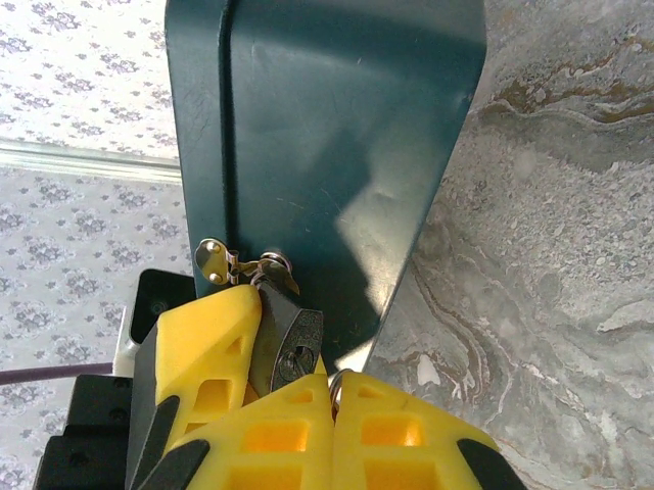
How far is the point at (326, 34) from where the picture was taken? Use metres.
0.078 metres.
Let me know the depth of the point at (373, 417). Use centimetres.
7.1 centimetres.
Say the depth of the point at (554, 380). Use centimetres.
15.5 centimetres.
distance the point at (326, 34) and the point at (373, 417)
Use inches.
2.9 inches.
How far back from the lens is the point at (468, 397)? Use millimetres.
199 millimetres.
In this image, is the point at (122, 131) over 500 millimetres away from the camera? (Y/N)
Y.
